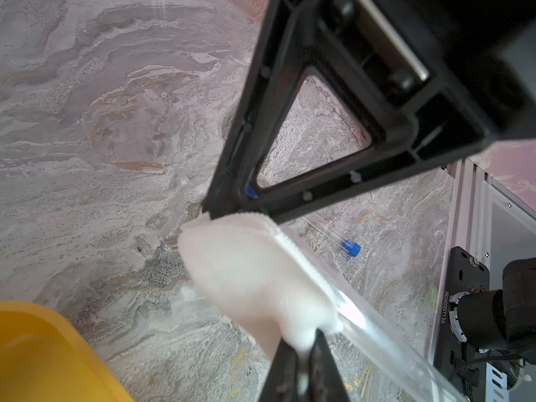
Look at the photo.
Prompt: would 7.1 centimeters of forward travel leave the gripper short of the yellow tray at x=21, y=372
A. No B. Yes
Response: A.

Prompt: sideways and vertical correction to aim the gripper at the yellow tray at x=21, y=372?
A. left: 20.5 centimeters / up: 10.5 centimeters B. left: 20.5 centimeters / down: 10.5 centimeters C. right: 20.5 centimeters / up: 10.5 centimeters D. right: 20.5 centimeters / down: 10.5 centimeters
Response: B.

